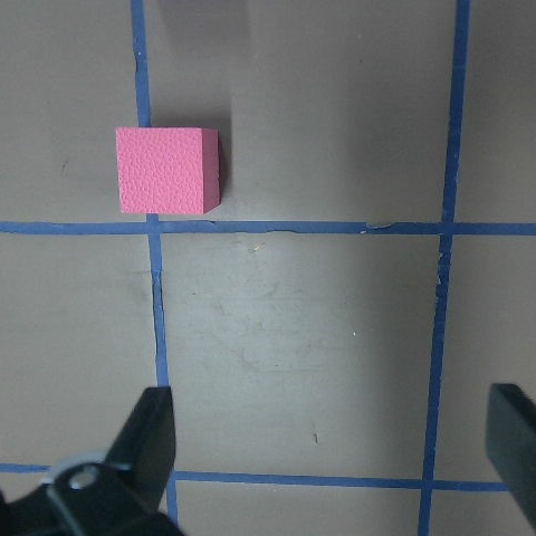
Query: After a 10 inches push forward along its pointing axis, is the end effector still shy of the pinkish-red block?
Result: no
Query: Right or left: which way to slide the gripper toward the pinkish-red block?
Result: left
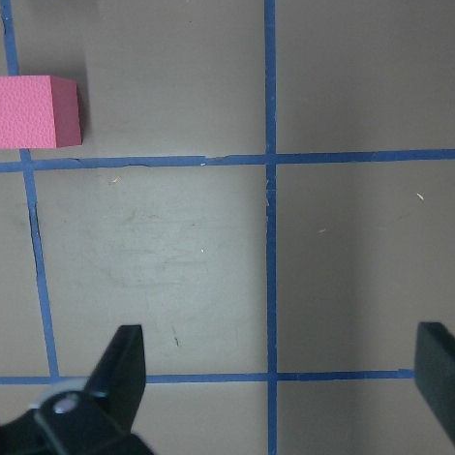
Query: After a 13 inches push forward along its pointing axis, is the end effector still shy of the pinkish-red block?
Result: no
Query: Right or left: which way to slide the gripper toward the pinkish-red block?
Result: left
